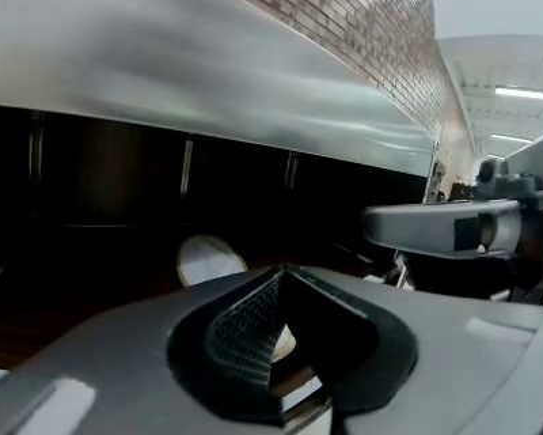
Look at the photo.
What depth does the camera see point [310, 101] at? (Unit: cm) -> approximately 11.9 cm
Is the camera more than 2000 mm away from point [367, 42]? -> no
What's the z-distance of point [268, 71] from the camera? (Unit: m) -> approximately 0.095 m
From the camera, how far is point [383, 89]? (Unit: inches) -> approximately 39.2 in
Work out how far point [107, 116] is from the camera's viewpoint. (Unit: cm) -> approximately 6.5 cm
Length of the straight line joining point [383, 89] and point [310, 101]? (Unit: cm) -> approximately 130.3 cm
